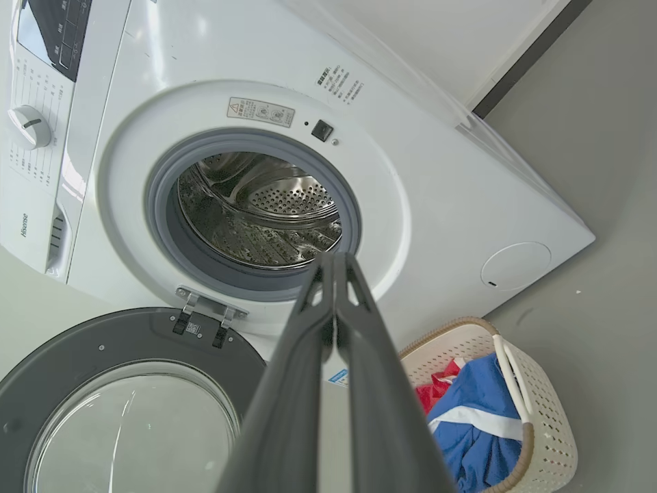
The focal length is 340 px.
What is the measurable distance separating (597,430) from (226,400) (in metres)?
0.564

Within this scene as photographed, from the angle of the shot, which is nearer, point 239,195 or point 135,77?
point 135,77

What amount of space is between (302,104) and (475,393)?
47.0 cm

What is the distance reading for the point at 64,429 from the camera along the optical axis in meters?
0.484

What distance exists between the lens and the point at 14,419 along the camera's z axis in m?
0.460

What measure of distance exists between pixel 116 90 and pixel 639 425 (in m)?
0.767

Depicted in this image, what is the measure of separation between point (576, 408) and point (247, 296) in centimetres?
56.3

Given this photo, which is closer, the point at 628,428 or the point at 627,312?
the point at 628,428

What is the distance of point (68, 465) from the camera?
1.560 ft

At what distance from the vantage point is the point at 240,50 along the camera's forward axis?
0.362 meters

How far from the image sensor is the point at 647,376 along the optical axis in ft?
1.393

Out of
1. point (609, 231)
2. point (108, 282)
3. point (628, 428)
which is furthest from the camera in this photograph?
point (108, 282)

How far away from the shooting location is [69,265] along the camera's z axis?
59.2 centimetres

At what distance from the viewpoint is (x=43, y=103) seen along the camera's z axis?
421mm

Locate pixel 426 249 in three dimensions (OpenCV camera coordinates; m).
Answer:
(0.155, 0.005, 0.541)

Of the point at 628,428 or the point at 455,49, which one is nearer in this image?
the point at 628,428

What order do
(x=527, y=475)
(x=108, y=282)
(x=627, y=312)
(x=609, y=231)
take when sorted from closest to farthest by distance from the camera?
(x=527, y=475) → (x=627, y=312) → (x=609, y=231) → (x=108, y=282)

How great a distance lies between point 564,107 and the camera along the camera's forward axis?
73.7 centimetres

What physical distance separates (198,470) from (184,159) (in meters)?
0.492

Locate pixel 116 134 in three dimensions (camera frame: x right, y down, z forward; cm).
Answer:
(-27.8, -14.6, 43.6)

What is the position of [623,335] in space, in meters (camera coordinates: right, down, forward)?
(0.417, 0.126, 0.467)

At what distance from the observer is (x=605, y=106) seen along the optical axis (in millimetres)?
648

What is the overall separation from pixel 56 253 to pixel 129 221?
0.532 ft
